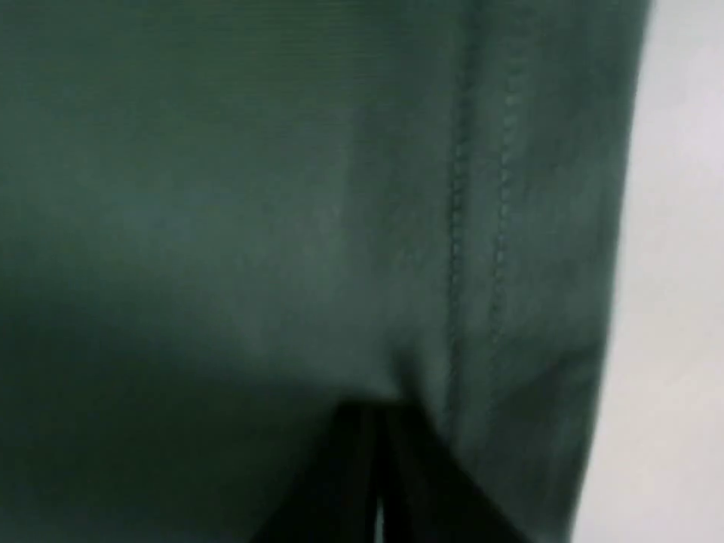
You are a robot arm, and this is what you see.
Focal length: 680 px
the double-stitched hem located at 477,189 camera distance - 4in.
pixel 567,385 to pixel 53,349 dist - 3in.
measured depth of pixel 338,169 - 4in.
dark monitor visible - No.
